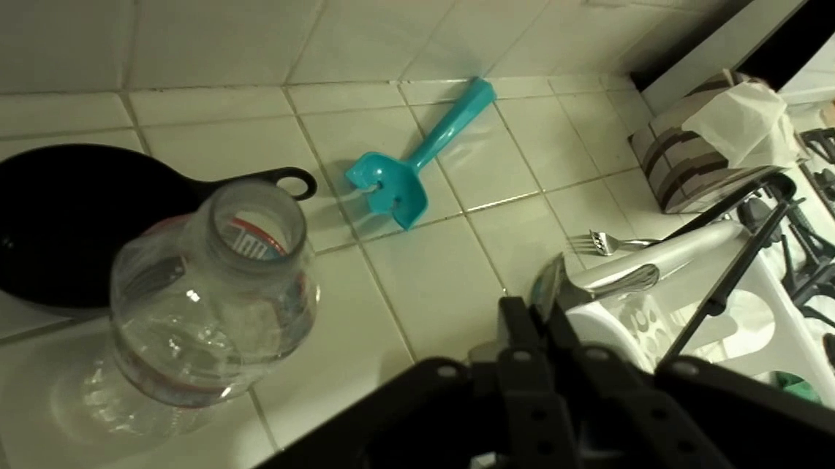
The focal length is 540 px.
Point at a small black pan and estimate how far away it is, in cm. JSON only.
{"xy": [69, 198], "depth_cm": 28.3}
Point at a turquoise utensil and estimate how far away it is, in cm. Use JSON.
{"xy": [382, 174], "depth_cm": 41.5}
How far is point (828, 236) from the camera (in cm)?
95.4
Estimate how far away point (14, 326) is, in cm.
26.3
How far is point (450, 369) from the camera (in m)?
0.119
